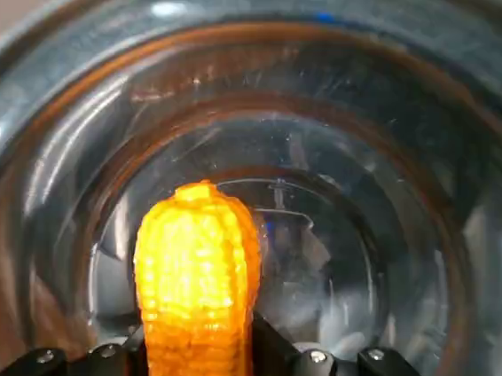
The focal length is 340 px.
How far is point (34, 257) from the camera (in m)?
0.170
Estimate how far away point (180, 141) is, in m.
0.197
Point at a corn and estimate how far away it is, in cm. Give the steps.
Location: (197, 249)
Edges: (137, 295), (255, 295)
Size in pixels = 255 - 137 = 118 px
True size ≈ 4.0 cm
Depth = focal length * true size / size in pixels = 340 * 4.0 / 118 = 11.5 cm
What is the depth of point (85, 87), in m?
0.148
